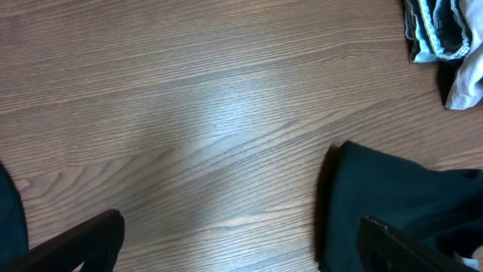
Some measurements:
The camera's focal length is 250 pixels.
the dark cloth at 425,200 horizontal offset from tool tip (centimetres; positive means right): 25
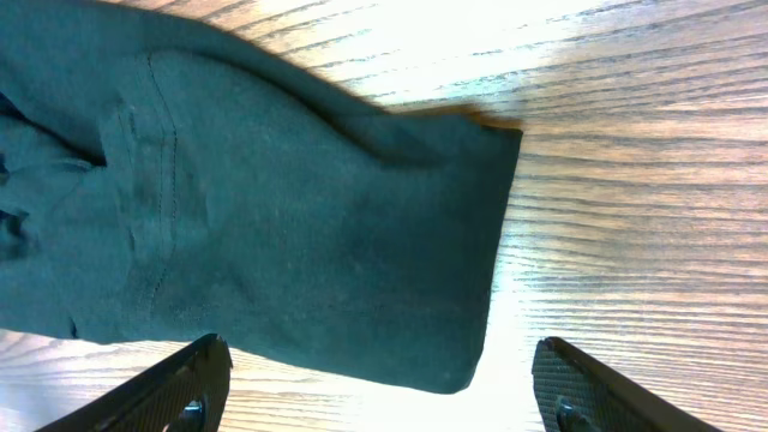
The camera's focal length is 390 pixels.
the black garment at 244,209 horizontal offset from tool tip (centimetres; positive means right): -7
